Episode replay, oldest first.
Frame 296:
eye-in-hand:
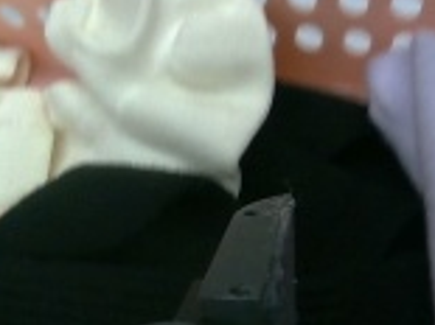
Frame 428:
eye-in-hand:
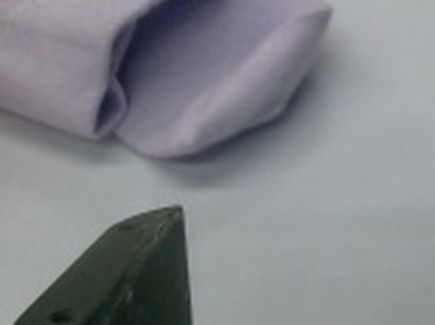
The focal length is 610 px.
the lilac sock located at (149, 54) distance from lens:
8.9 in
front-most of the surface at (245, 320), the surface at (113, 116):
the surface at (245, 320)
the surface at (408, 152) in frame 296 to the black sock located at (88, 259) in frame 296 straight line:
3.4 in
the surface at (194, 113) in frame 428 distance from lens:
7.8 in
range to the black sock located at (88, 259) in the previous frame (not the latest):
5.9 in
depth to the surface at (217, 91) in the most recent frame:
7.9 in
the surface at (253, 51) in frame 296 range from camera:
6.6 in
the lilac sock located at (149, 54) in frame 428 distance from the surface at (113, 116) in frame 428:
1.0 in
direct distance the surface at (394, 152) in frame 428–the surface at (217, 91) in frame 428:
2.4 in
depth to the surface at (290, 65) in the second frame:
7.8 in
